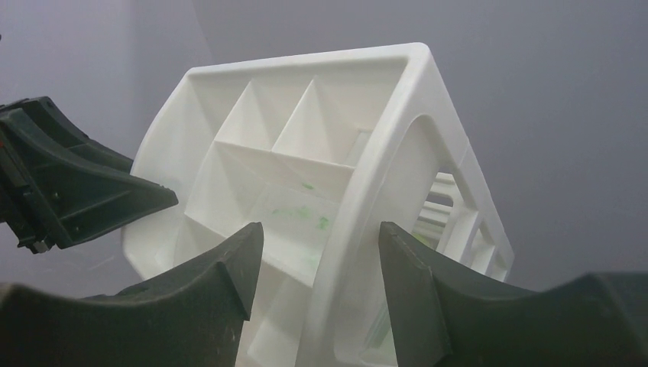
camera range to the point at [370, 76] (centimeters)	17.5
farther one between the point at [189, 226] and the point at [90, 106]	point at [90, 106]
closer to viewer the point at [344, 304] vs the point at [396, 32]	point at [344, 304]
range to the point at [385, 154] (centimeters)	13.3
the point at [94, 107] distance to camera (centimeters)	67.1
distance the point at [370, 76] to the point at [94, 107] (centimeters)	71.0
